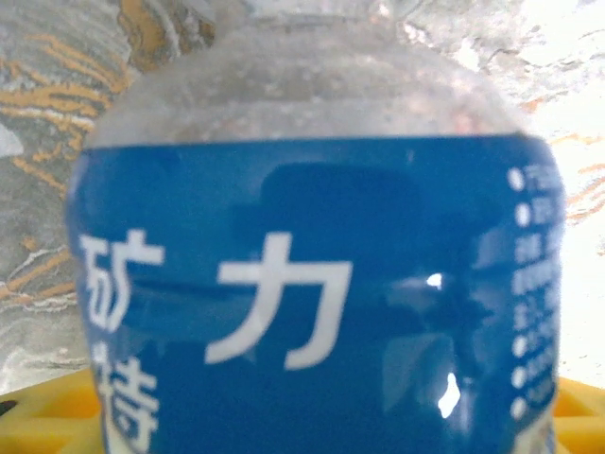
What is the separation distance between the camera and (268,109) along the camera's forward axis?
64mm

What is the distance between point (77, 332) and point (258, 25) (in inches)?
3.12

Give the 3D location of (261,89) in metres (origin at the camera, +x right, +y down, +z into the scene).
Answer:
(-0.008, -0.025, 0.066)

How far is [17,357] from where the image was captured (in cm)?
8.6

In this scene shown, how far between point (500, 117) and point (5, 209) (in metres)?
0.108

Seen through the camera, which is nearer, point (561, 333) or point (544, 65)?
point (544, 65)

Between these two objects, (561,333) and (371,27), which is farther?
(561,333)

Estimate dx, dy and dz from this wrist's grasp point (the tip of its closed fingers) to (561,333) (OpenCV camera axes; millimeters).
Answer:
(85, 1, 31)

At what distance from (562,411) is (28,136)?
0.111 metres

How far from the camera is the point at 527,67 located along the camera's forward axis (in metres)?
0.084

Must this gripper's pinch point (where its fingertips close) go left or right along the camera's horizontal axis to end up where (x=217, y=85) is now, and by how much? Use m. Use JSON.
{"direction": "left", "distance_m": 0.017}

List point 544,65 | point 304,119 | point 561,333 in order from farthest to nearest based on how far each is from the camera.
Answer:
point 561,333 → point 544,65 → point 304,119

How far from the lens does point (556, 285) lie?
0.356 feet

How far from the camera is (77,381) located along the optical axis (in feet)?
0.237

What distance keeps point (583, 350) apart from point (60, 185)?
0.546 ft

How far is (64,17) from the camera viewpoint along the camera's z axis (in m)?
0.063

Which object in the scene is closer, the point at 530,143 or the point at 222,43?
the point at 222,43

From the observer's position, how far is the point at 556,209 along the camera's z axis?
0.102 m

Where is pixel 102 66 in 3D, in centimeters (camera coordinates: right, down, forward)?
(-3.7, -2.9, 6.7)

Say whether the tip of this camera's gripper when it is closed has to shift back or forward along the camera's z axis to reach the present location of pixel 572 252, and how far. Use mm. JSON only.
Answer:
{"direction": "forward", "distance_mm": 17}

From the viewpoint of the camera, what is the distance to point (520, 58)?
0.273 ft

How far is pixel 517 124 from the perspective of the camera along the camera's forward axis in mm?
89

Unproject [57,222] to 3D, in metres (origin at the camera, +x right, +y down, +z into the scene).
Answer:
(-0.052, -0.001, 0.076)

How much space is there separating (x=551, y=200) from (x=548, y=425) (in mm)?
64

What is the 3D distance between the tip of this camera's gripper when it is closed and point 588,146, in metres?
0.092

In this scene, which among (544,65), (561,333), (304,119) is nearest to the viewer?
(304,119)
